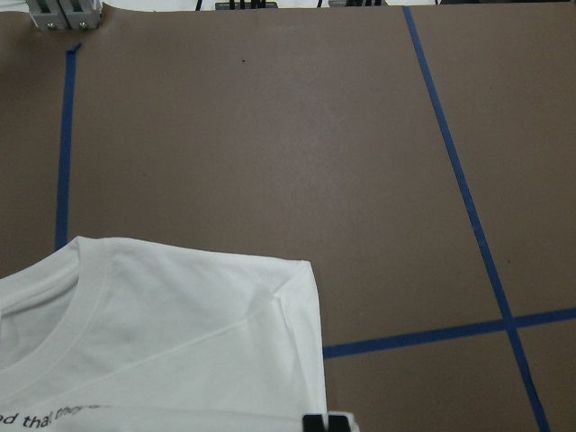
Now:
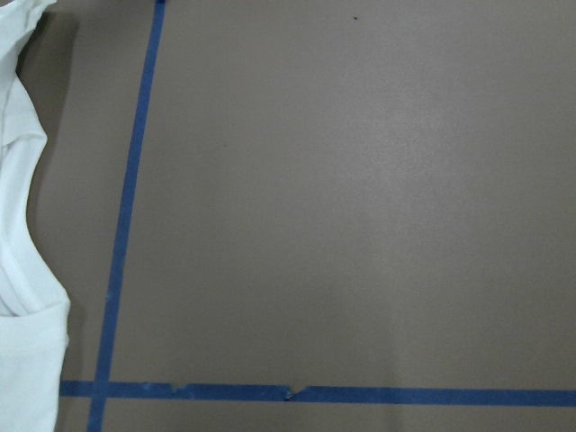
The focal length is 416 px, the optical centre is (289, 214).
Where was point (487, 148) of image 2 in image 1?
[353, 160]
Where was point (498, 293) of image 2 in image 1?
[368, 268]
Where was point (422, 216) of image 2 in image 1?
[309, 216]
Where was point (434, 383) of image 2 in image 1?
[327, 340]
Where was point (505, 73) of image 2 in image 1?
[362, 100]
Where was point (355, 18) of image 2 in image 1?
[243, 61]
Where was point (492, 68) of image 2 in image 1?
[352, 97]
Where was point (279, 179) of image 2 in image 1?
[193, 199]
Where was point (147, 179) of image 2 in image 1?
[77, 210]
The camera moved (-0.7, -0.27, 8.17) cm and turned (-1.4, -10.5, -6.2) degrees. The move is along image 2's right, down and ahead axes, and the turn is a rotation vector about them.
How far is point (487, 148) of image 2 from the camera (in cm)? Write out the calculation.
Same point in image 1: (353, 160)
Lens distortion: small
Corrected for the turn = (353, 160) rotated by (1.4, 10.5, 6.2) degrees = (441, 159)
Shift in x = 441 - 487 = -46 px
Pixels from centre = 441 - 289 = 152 px
Depth = (focal length * move right - pixels from centre * move ahead) / shift = (416 * (-0.7) - 152 * 8.17) / (-46) = (-291.2 - 1241.84) / (-46) = -1533.04 / (-46) = 33.3 cm
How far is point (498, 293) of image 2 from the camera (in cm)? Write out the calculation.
Same point in image 1: (368, 268)
Lens distortion: small
Corrected for the turn = (368, 268) rotated by (1.4, 10.5, 6.2) degrees = (444, 273)
Shift in x = 444 - 498 = -54 px
Pixels from centre = 444 - 289 = 155 px
Depth = (focal length * move right - pixels from centre * move ahead) / shift = (416 * (-0.7) - 155 * 8.17) / (-54) = (-291.2 - 1266.35) / (-54) = -1557.55 / (-54) = 28.8 cm
